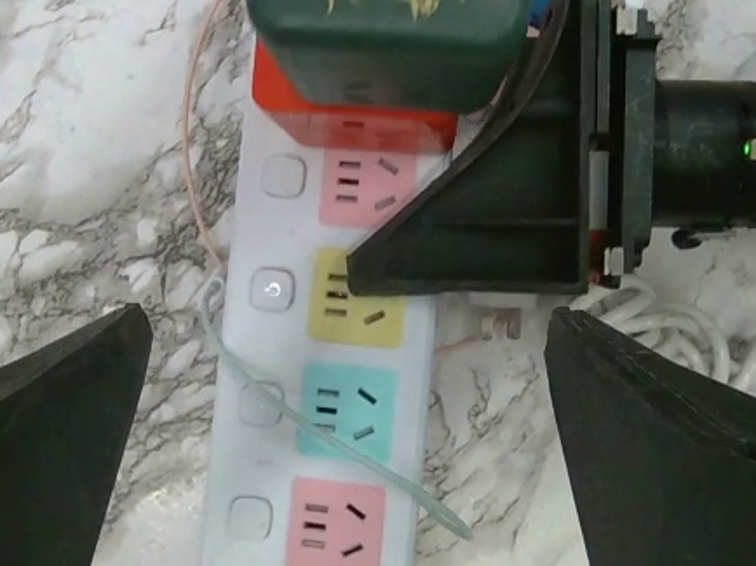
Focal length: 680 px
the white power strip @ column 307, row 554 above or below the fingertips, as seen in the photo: below
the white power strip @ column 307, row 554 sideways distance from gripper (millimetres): 19 left
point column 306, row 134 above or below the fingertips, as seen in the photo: above
